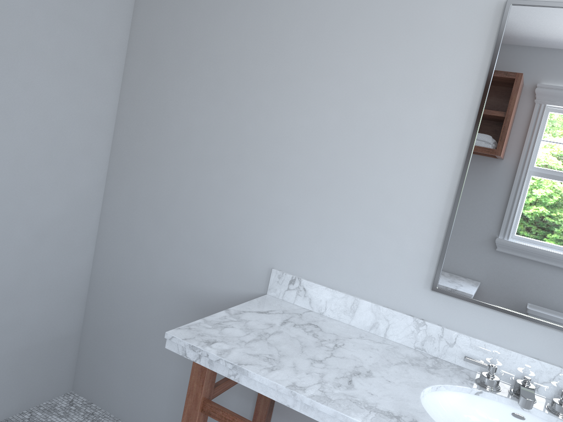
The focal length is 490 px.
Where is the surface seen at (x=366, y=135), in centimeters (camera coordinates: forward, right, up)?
(180, 31, 28)

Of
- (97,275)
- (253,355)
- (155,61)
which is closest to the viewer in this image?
(253,355)

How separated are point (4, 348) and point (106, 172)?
0.91 m

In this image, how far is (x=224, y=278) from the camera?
2097 mm

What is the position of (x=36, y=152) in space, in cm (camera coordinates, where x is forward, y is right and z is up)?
(203, -102, 24)

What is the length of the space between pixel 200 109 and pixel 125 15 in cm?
61

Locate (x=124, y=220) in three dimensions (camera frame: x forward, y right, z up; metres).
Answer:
(2.35, -0.76, -0.04)

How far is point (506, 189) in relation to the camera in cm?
156

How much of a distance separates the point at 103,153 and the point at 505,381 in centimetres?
194

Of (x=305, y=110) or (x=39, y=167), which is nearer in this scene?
(x=305, y=110)

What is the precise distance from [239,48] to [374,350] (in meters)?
1.31

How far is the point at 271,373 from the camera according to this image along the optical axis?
1.32 metres

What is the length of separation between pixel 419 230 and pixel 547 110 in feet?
1.80

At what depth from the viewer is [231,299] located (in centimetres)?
209

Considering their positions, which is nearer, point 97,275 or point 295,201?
point 295,201

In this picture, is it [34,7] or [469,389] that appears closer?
[469,389]

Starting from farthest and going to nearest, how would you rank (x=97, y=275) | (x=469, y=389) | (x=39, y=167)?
(x=97, y=275), (x=39, y=167), (x=469, y=389)

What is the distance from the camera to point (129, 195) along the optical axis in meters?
2.33

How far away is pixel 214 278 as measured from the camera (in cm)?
212

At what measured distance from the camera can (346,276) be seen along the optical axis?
185cm

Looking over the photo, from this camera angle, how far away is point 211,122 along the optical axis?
211cm

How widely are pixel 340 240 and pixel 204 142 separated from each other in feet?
2.44

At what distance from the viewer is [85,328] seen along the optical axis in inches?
98.2
